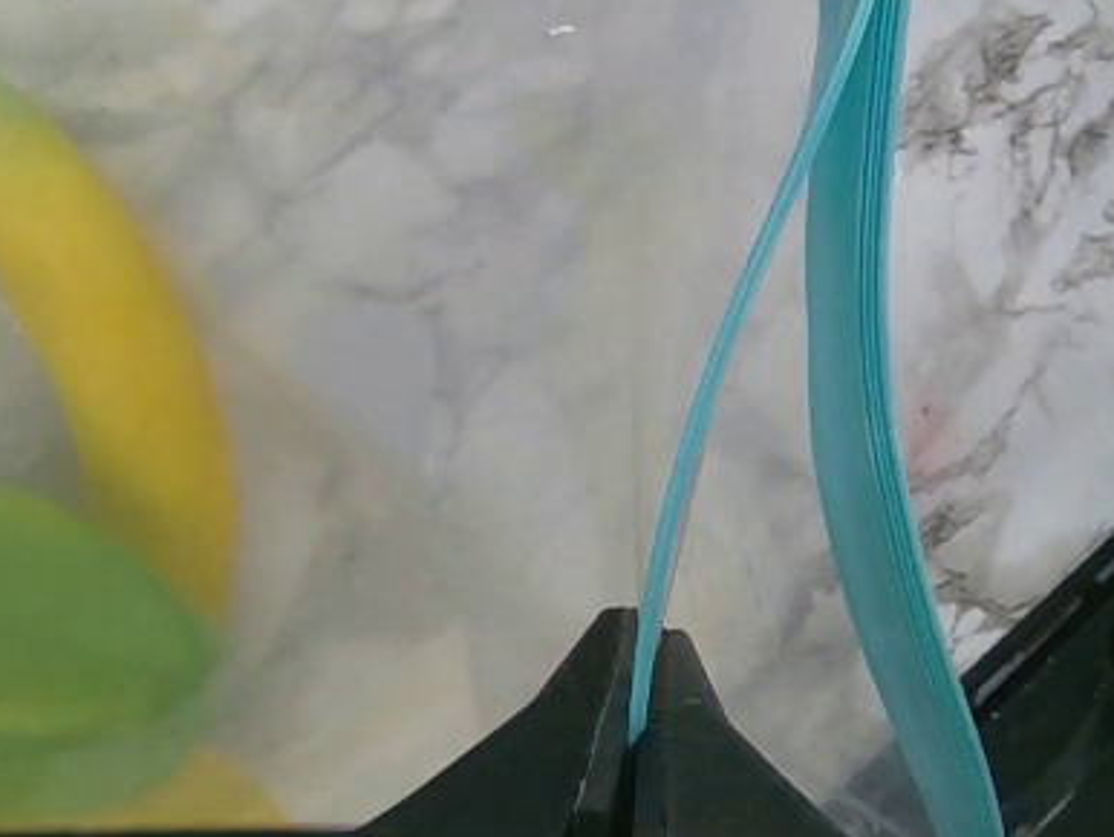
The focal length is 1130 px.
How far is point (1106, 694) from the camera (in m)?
0.504
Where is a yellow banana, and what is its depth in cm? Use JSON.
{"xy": [73, 261], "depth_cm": 25.9}
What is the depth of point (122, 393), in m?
0.268
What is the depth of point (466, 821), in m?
0.082
